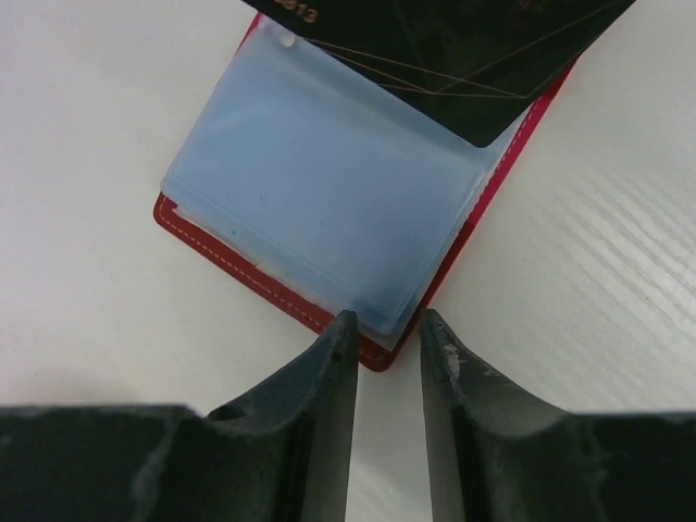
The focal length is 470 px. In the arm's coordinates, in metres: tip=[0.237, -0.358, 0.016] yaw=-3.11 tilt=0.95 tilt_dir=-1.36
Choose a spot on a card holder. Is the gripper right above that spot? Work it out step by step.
Card holder: pixel (321, 189)
Going straight down, the gripper lands at: (388, 321)
Gap right in the image ≈ -0.021 m
Gap up in the image ≈ 0.043 m
Image right, in the arm's axes = (cos(yaw), sin(yaw)) = (cos(-3.11), sin(-3.11)) = (-1.000, -0.032)
Image up, in the arm's axes = (-sin(yaw), cos(yaw)) = (0.032, -1.000)
Move = gap right × image right + gap up × image up = -0.021 × (-1.000, -0.032) + 0.043 × (0.032, -1.000) = (0.022, -0.042) m
New position = tip + move = (0.237, -0.358) + (0.022, -0.042) = (0.259, -0.400) m
Distance to move = √(0.022² + (-0.042)²) = 0.047 m
Lined up (within 0.02 m)? 0.047 ≥ 0.02, so no
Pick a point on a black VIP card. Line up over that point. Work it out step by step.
Black VIP card: pixel (465, 57)
Going straight down, the gripper lands at: (388, 321)
Gap right in the image ≈ 0.030 m
Gap up in the image ≈ 0.063 m
Image right, in the arm's axes = (cos(yaw), sin(yaw)) = (cos(-3.11), sin(-3.11)) = (-1.000, -0.032)
Image up, in the arm's axes = (-sin(yaw), cos(yaw)) = (0.032, -1.000)
Move = gap right × image right + gap up × image up = 0.030 × (-1.000, -0.032) + 0.063 × (0.032, -1.000) = (-0.028, -0.064) m
New position = tip + move = (0.237, -0.358) + (-0.028, -0.064) = (0.209, -0.422) m
Distance to move = √((-0.028)² + (-0.064)²) = 0.070 m
Lined up before the move (within 0.02 m)? 0.070 ≥ 0.02, so no
